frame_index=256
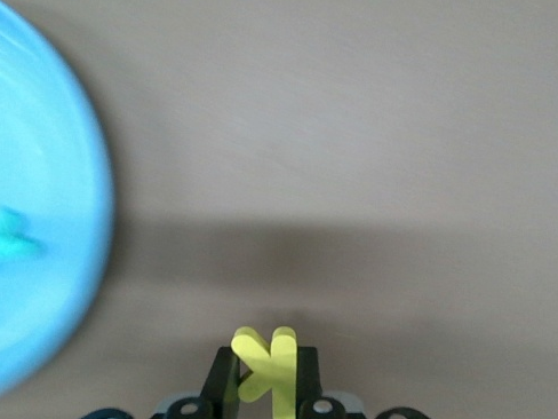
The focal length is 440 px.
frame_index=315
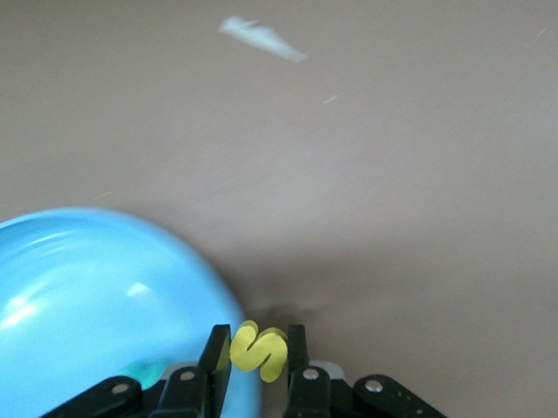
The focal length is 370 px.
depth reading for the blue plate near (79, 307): 0.214m
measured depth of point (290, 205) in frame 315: 0.222m
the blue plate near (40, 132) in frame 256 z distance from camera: 0.206m
